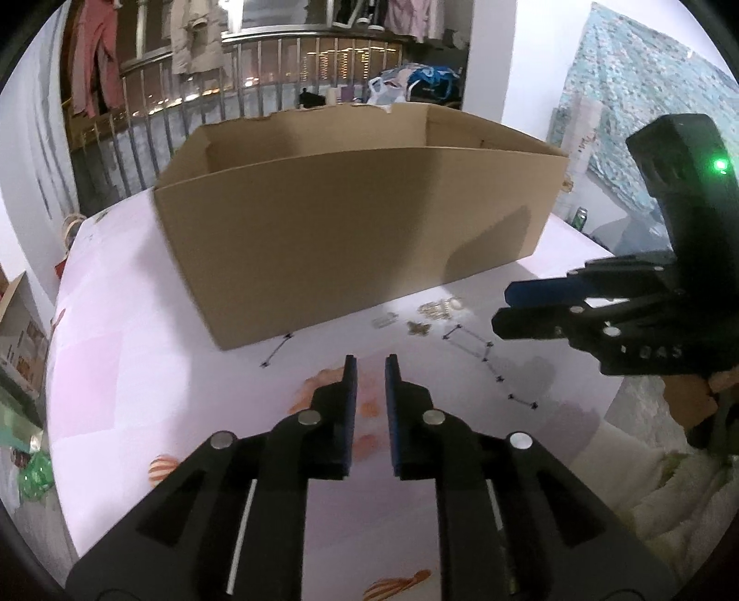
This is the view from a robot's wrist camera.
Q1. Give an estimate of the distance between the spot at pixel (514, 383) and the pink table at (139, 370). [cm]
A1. About 26.7cm.

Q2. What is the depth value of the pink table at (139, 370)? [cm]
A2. About 15.3cm.

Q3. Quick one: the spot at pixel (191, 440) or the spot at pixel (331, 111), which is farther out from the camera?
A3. The spot at pixel (331, 111).

